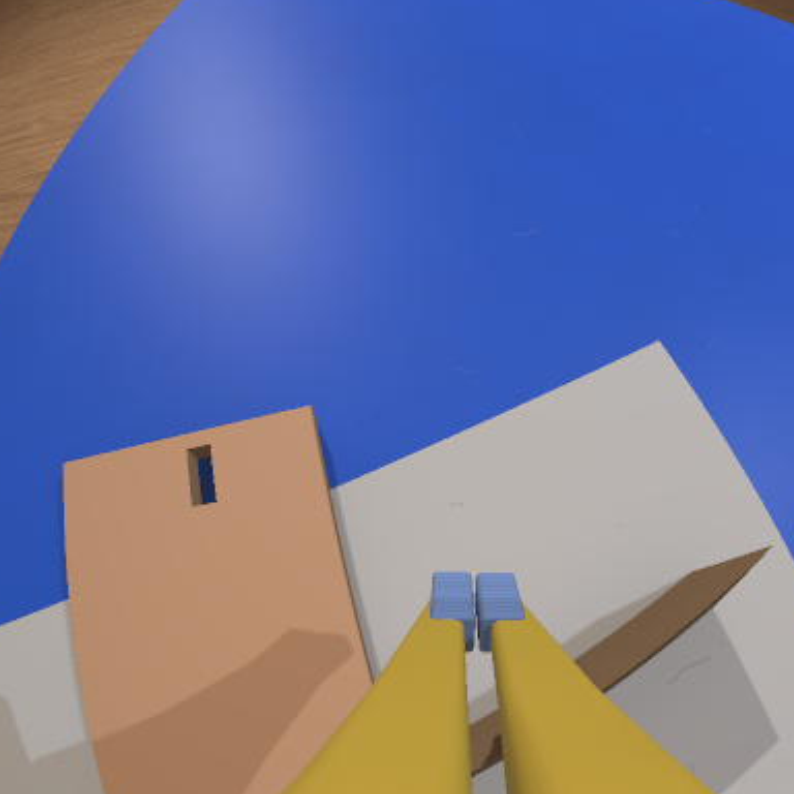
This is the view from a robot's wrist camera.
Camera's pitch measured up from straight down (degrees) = 26
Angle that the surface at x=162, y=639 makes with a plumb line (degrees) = 90
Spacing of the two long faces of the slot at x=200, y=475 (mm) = 9
